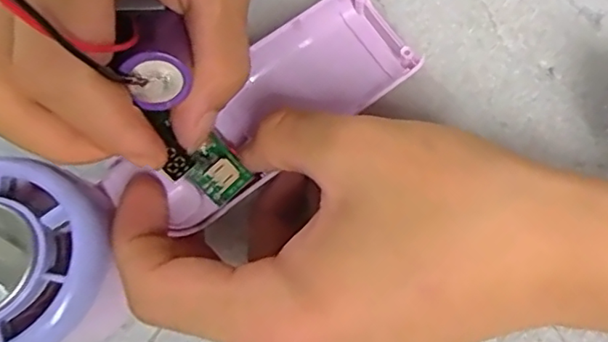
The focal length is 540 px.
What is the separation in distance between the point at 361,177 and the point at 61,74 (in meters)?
0.07

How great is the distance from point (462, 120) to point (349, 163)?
7.2cm

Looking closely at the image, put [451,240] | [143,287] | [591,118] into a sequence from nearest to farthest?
[451,240] → [143,287] → [591,118]

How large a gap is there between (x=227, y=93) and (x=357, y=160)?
0.167 feet

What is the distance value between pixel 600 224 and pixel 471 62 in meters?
0.09

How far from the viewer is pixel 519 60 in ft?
0.63

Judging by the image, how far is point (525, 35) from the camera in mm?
192

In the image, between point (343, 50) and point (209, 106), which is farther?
point (343, 50)

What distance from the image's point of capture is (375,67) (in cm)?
20.1

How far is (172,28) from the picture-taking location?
176mm

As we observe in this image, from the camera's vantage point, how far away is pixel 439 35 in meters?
0.20

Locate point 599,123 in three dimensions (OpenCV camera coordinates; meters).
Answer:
(0.110, -0.017, 0.181)

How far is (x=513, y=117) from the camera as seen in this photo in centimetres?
19.1

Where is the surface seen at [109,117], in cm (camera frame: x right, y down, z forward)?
(-4.7, -1.4, 14.9)

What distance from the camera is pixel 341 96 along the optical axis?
20.2 cm

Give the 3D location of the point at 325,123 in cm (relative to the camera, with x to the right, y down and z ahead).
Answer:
(0.7, -1.4, 15.7)

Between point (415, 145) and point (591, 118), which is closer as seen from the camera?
point (415, 145)

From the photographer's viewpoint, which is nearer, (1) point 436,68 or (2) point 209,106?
(2) point 209,106

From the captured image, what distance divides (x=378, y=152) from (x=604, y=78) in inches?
4.11

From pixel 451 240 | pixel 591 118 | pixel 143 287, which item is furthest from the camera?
pixel 591 118

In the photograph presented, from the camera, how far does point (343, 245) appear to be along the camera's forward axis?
137mm

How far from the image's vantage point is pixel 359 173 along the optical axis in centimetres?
14.3

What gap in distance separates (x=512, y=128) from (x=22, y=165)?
155 mm
